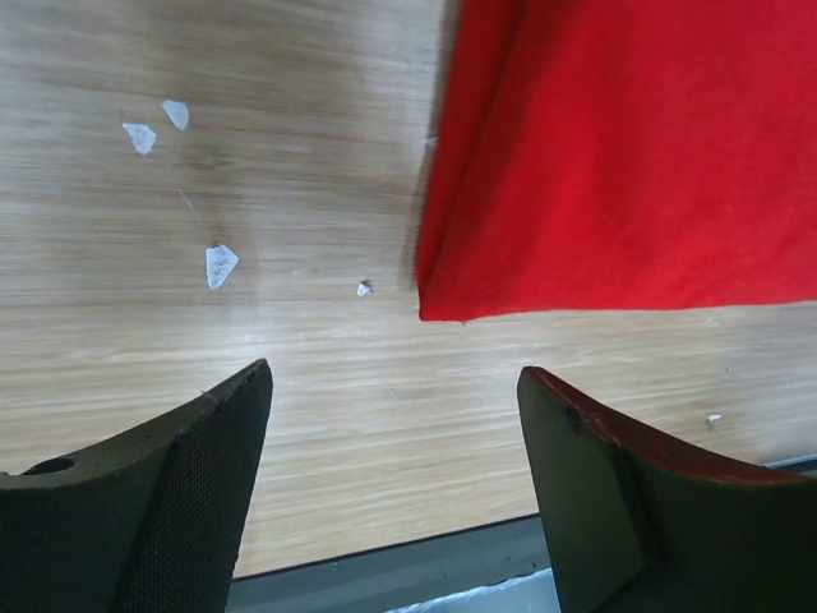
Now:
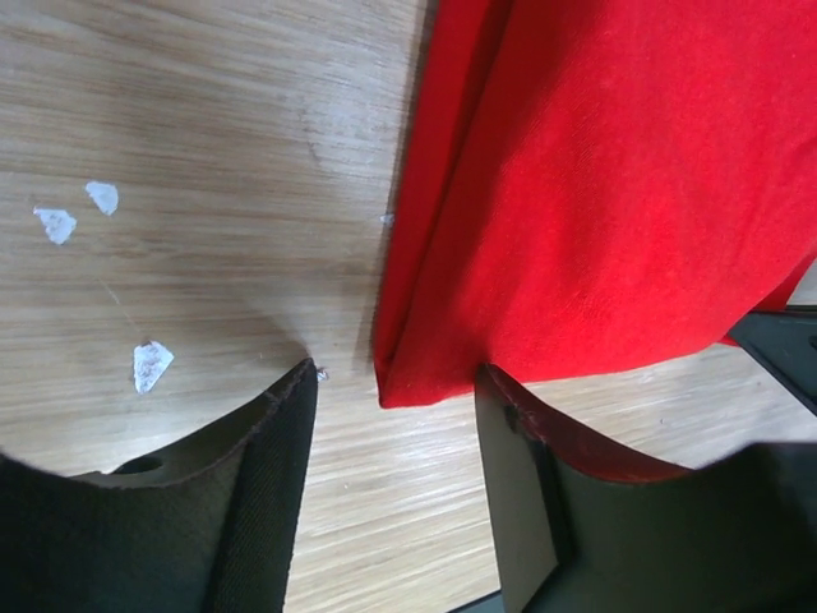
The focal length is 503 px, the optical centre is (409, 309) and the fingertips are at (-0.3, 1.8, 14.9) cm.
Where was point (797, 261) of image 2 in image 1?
out of view
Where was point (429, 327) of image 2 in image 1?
[463, 247]
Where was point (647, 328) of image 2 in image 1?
[699, 267]
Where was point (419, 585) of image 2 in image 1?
[462, 494]
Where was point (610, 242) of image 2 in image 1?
[646, 168]
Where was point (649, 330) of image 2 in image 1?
[700, 269]
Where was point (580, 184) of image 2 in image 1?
[607, 103]
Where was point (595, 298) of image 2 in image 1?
[634, 228]
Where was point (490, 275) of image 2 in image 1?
[522, 199]
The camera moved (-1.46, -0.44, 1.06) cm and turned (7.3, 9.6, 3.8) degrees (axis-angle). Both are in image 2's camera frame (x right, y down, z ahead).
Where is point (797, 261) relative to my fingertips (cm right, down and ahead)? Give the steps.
In image 1: out of view, so can't triangulate
Estimated depth ≈ 22.7 cm
Right of the camera ≈ 17.8 cm
Down from the camera ≈ -2.2 cm
From the fingertips = (right, down, depth) - fingertips = (17.8, -2.2, 22.7) - (-0.3, 1.8, 14.9) = (18.1, -4.0, 7.8) cm
Between the fingers? no
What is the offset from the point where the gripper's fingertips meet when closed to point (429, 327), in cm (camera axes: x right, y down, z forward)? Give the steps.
In image 1: (463, 247)
Lens distortion: small
Corrected for the turn = (463, 247) rotated by (-7.3, -9.6, -3.8) degrees = (376, 311)
Disparity in x = 376 - 429 = -53 px
Pixels from centre = 376 - 409 = -33 px
Depth = (focal length × move right - pixels from centre × move ahead) / disparity = (503 × (-1.46) - (-33) × 1.06) / (-53) = (-734.38 - (-34.98)) / (-53) = -699.4 / (-53) = 13.2 cm
Right of the camera = (x - centre x) × depth / focal length = (429 - 409) × 13.2 / 503 = 0.5 cm
Down from the camera = (y - centre y) × depth / focal length = (327 - 309) × 13.2 / 503 = 0.5 cm
From the fingertips = (right, down, depth) - fingertips = (0.5, 0.5, 13.2) - (-0.3, 1.8, 14.9) = (0.8, -1.3, -1.7) cm
Between the fingers? no
